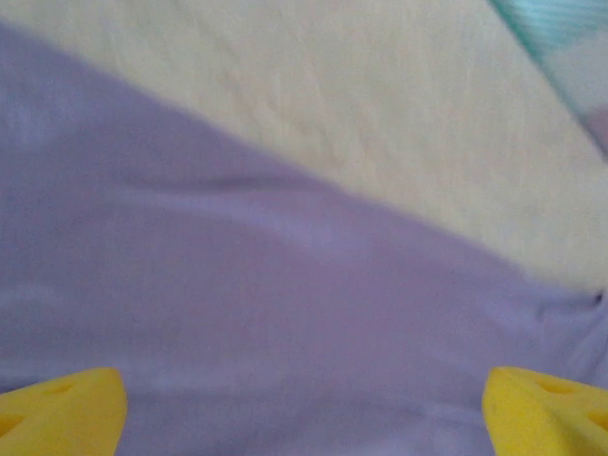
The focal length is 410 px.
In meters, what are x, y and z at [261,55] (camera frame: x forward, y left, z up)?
(0.263, 0.027, 0.111)

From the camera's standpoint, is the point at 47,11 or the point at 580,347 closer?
the point at 47,11

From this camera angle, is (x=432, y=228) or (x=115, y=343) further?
(x=432, y=228)

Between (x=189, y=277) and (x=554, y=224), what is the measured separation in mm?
365

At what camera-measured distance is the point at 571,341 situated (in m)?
0.408

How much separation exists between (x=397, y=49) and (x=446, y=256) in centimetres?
16.9

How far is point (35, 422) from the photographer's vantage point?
0.215 feet

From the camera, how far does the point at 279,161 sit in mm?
263

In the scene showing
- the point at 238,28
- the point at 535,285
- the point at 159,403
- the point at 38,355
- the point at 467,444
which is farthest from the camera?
the point at 535,285

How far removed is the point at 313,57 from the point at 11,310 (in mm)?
232

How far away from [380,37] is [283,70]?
9.5cm

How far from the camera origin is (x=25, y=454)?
6.1 cm

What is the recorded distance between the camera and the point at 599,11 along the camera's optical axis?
1.241 feet

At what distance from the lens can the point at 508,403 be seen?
0.083 meters

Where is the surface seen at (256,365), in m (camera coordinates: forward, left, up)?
(0.244, 0.029, -0.083)

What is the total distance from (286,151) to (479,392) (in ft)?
0.836

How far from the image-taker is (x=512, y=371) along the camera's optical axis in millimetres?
85

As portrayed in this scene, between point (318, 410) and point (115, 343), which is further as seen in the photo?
point (318, 410)

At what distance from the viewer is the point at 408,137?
0.320 m

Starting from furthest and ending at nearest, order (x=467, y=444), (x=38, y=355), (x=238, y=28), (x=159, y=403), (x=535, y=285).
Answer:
1. (x=535, y=285)
2. (x=467, y=444)
3. (x=238, y=28)
4. (x=159, y=403)
5. (x=38, y=355)

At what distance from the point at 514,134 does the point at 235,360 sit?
12.97 inches

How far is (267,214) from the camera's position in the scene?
256mm

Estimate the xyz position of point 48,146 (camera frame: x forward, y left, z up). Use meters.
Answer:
(0.200, 0.127, 0.040)
